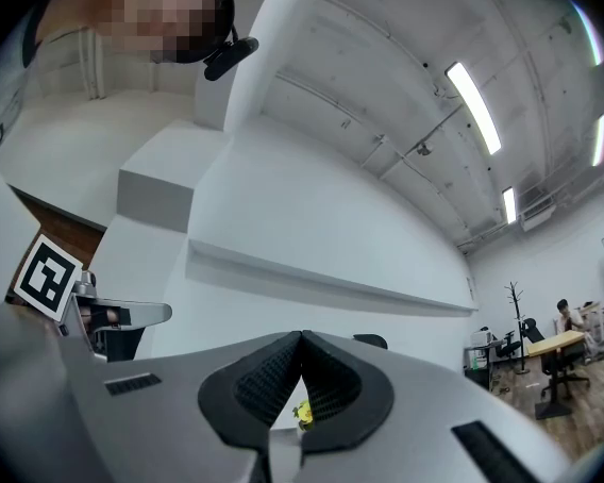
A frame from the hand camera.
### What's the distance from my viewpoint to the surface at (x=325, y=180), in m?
It's about 1.380 m away.

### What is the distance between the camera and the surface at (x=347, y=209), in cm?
Depth: 132.7 cm.

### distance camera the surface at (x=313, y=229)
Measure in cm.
The surface at (x=313, y=229) sits about 103.4 cm away.

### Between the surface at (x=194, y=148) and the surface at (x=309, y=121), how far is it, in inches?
54.7 in

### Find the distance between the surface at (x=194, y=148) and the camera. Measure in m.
It's roughly 0.677 m from the lens.

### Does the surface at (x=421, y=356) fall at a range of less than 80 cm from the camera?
No.

